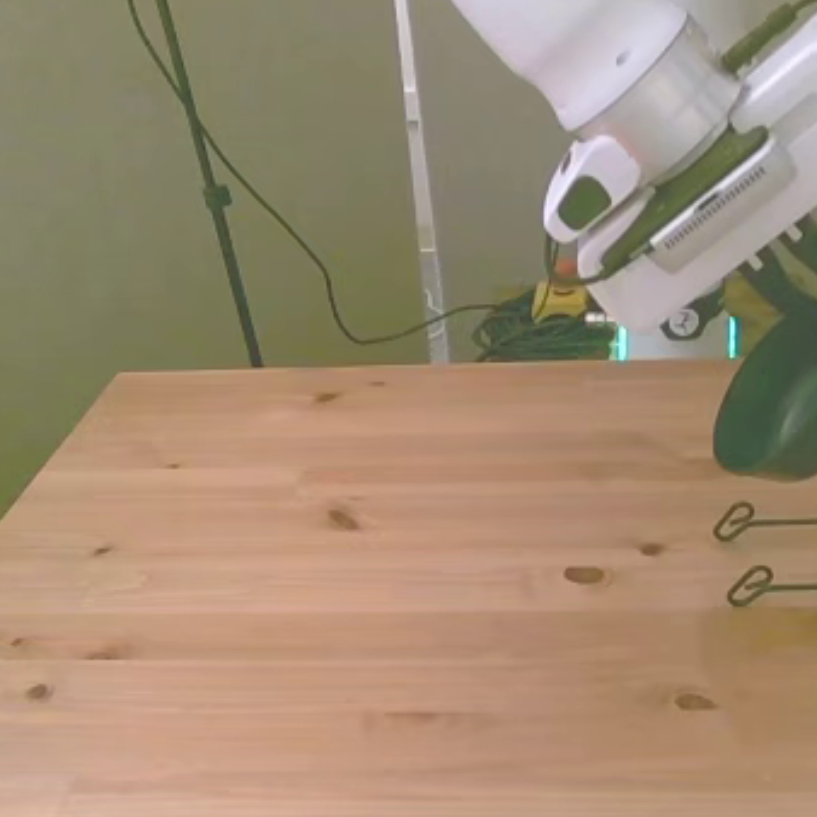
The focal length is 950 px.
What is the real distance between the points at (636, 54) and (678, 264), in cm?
12.7
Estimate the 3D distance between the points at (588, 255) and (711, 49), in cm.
12.7
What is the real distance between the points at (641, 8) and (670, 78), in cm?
3.6
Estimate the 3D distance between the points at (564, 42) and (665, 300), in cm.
16.4
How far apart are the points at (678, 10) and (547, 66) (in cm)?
7.2
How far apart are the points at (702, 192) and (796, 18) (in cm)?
9.8
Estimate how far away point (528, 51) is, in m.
0.477
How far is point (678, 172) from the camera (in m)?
0.515
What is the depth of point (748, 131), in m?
0.509
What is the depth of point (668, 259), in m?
0.554
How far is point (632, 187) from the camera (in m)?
0.511
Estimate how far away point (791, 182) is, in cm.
52.2
